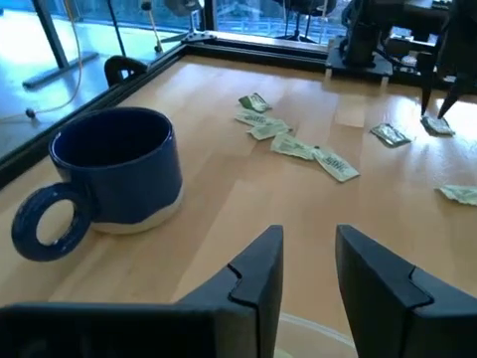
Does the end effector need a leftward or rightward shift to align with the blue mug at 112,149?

That's left.

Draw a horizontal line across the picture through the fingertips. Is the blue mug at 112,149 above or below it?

In the picture, the blue mug at 112,149 is above the fingertips.

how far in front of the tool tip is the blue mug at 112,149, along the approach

The blue mug at 112,149: 9.4 in.

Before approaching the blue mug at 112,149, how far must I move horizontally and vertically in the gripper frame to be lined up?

Shift 7.1 in to the left and 1.2 in down.

